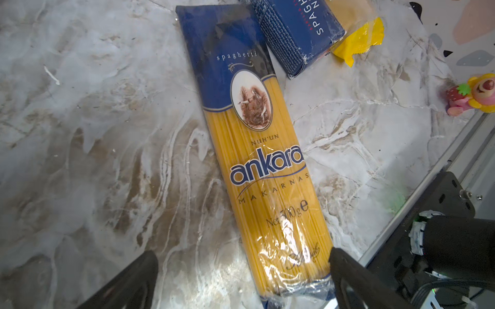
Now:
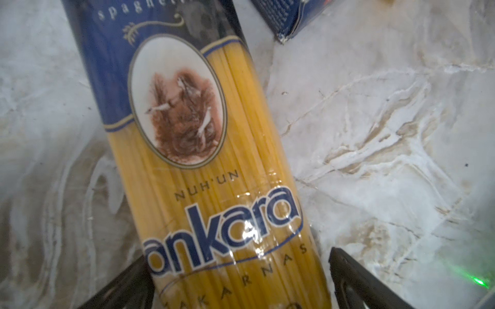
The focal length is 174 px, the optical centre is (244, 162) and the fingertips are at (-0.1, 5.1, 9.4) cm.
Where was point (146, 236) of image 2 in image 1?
[233, 164]
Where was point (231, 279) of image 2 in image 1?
[276, 184]
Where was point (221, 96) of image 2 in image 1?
[270, 100]
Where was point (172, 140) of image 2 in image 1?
[250, 117]
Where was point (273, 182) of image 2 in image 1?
[292, 144]
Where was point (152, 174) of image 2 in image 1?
[241, 132]
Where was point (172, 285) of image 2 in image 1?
[248, 187]
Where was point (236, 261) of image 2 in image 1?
[278, 176]
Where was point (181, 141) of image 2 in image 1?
[254, 118]
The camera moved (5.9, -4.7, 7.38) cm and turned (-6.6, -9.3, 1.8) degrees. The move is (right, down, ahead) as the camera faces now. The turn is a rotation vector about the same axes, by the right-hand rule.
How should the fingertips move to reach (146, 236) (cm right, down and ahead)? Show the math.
Same point in image 1: (233, 164)
Lens distortion: small
With the camera's turn undone = (233, 164) rotated by (6.6, 9.3, -1.8) degrees = (261, 144)
Parallax in x = 261 - 146 = 115 px
Pixels from centre = 261 - 244 = 17 px
Depth = (focal length * move right - pixels from centre * move ahead) / parallax = (174 * 5.9 - 17 * 7.38) / 115 = (1026.6 - 125.46) / 115 = 901.14 / 115 = 7.8 cm
Right of the camera ≈ -4.5 cm
Down from the camera ≈ 3.1 cm
From the fingertips = (right, down, depth) - fingertips = (-4.5, 3.1, 7.8) - (-0.1, 5.1, 9.4) = (-4.4, -2.0, -1.6) cm
Is that point where the fingertips would close? no
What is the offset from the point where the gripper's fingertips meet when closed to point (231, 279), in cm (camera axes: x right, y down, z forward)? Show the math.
Same point in image 1: (276, 184)
Lens distortion: small
With the camera's turn undone = (276, 184) rotated by (6.6, 9.3, -1.8) degrees = (306, 163)
Parallax in y = 163 - 279 = -116 px
Pixels from centre = 163 - 162 = 1 px
Depth = (focal length * move down - pixels from centre * move ahead) / parallax = (174 * (-4.7) - 1 * 7.38) / (-116) = (-817.8 - 7.38) / (-116) = -825.18 / (-116) = 7.1 cm
Right of the camera ≈ -0.5 cm
Down from the camera ≈ 4.5 cm
From the fingertips = (right, down, depth) - fingertips = (-0.5, 4.5, 7.1) - (-0.1, 5.1, 9.4) = (-0.4, -0.6, -2.3) cm
Is that point where the fingertips would close? maybe
